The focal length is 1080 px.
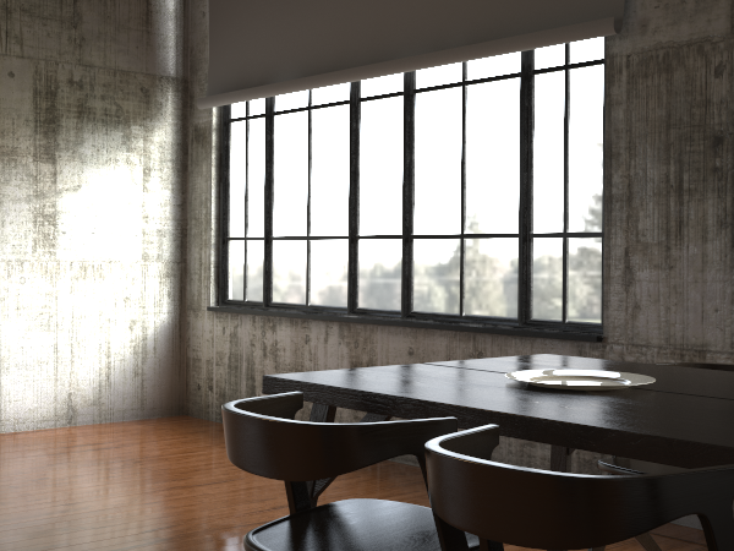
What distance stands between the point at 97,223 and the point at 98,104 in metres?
1.01

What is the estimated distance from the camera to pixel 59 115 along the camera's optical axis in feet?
29.7

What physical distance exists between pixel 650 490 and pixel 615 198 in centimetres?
416

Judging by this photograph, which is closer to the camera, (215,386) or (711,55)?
(711,55)

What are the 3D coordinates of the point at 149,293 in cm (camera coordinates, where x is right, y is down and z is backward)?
(-192, 16, -964)

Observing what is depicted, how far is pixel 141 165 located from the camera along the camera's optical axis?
31.4 feet

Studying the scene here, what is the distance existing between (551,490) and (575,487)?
54 mm

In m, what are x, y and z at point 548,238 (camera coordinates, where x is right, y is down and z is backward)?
(1.14, -0.23, -6.77)

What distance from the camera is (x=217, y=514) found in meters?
6.09

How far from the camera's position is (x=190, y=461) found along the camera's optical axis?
7.69m

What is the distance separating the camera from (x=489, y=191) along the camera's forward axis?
23.4 ft

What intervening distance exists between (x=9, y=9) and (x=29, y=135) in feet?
3.35

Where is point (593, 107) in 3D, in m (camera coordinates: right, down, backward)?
(1.37, -1.01, -6.50)

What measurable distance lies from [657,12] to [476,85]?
1.52 metres

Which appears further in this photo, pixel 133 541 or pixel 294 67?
pixel 294 67

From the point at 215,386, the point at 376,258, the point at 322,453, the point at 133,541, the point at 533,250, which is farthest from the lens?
the point at 215,386

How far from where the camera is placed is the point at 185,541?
5.52 meters

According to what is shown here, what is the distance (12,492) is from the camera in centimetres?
662

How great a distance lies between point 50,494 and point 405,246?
2.89 metres

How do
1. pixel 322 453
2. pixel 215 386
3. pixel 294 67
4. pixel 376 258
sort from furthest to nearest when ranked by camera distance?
pixel 215 386, pixel 294 67, pixel 376 258, pixel 322 453

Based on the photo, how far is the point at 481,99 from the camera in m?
7.21

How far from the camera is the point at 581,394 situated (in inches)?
139
